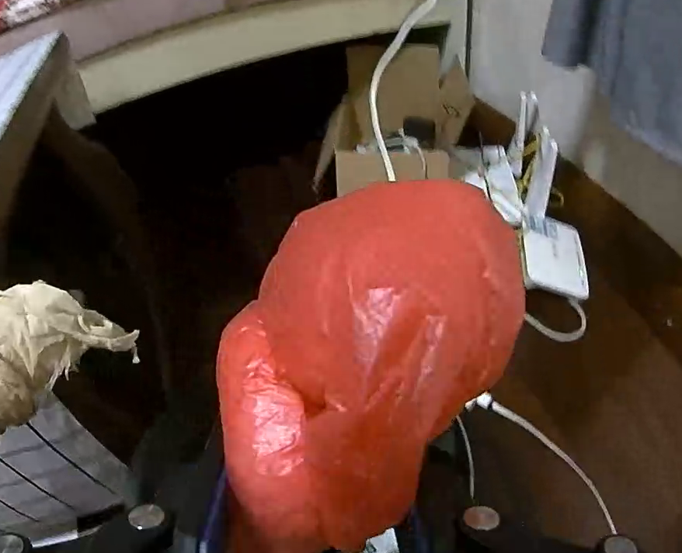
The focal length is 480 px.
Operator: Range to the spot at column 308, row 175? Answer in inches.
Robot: 37.6 in from the camera.
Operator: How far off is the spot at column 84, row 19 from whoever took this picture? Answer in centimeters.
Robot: Roughly 57.5 cm from the viewpoint.
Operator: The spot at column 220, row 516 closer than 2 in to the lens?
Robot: no
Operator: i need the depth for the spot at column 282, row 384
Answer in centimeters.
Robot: I'd estimate 9.5 cm.
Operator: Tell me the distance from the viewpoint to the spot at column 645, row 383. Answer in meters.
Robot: The depth is 0.562 m.
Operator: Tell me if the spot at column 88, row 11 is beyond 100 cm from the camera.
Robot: no
